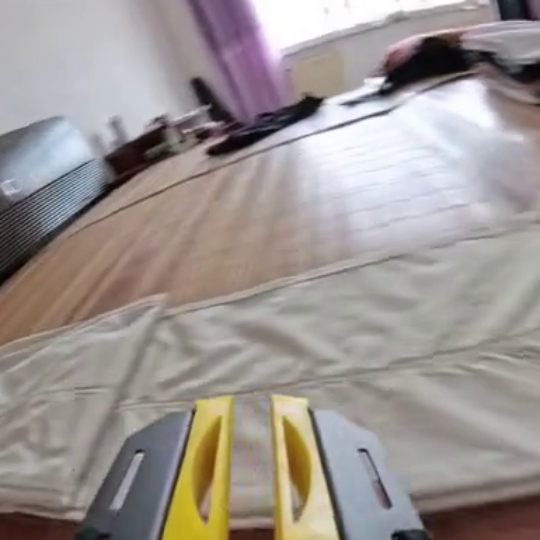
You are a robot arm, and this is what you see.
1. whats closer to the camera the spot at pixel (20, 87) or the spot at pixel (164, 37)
The spot at pixel (20, 87).
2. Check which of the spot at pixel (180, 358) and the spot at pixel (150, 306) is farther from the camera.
The spot at pixel (150, 306).
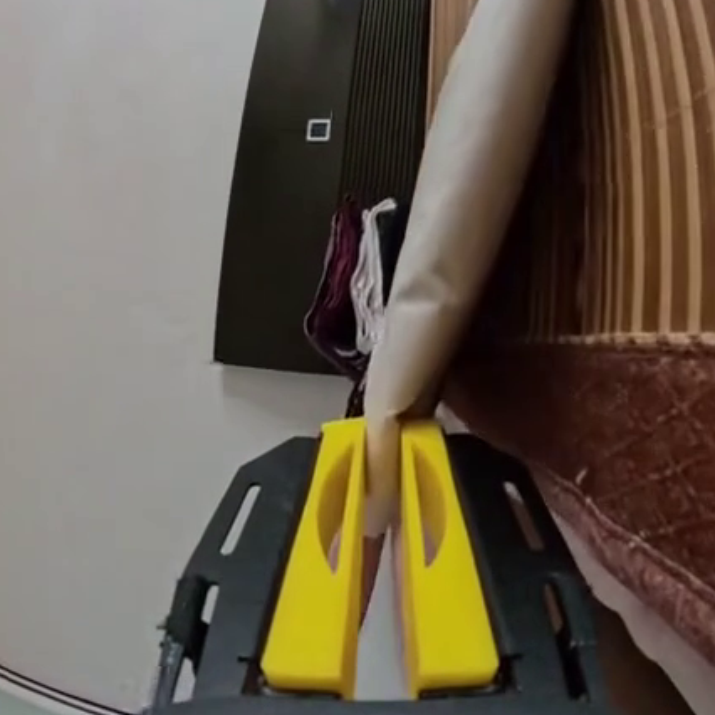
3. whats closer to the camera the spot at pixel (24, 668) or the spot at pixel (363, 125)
The spot at pixel (363, 125).
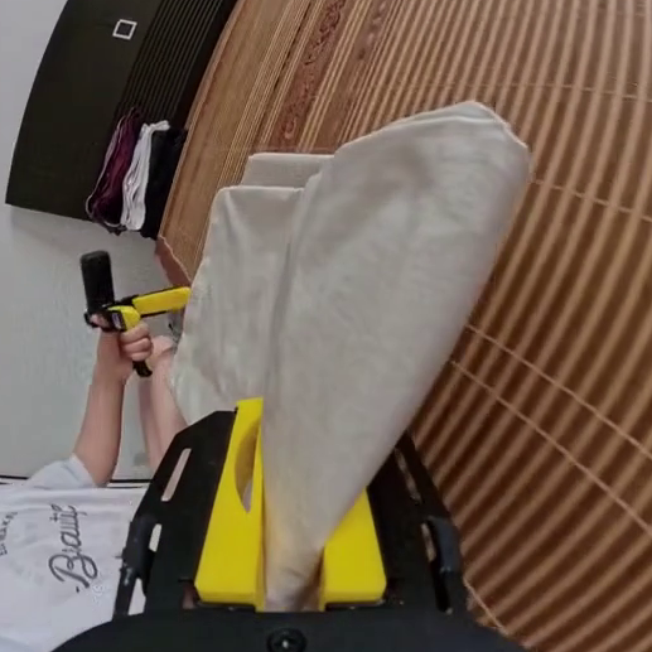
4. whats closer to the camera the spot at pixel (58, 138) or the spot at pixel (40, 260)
The spot at pixel (58, 138).
